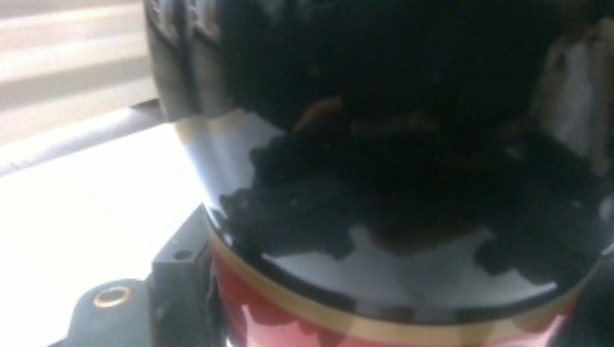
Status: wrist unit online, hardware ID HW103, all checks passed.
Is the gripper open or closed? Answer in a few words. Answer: Open, jaws apart
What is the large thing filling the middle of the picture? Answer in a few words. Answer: A shiny black rounded object with gold and red below
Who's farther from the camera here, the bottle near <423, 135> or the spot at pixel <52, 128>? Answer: The spot at pixel <52, 128>.
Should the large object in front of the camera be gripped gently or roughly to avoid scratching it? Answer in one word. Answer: Gently
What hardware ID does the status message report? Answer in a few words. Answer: HW103
